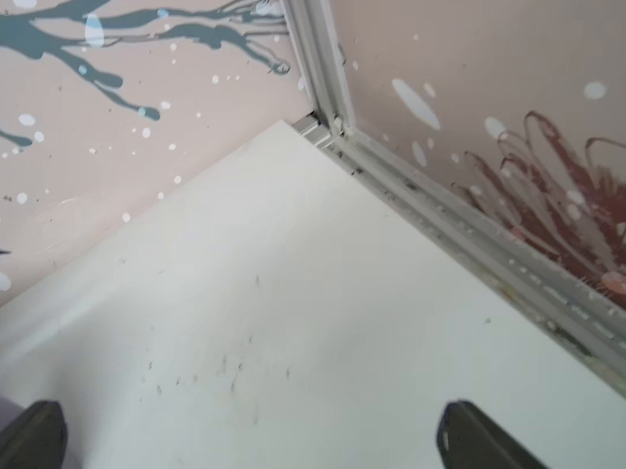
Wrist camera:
the point at (467, 349) distance to camera: 29.6 cm.
the point at (208, 261) distance to camera: 39.6 cm.
the point at (617, 4) distance to camera: 22.4 cm.
the point at (321, 451) distance to camera: 27.7 cm.
the point at (575, 152) distance to camera: 29.8 cm.
the point at (345, 199) distance to camera: 40.6 cm.
estimated depth of the point at (227, 347): 33.5 cm.
the point at (345, 199) / the point at (467, 349) distance: 16.9 cm.
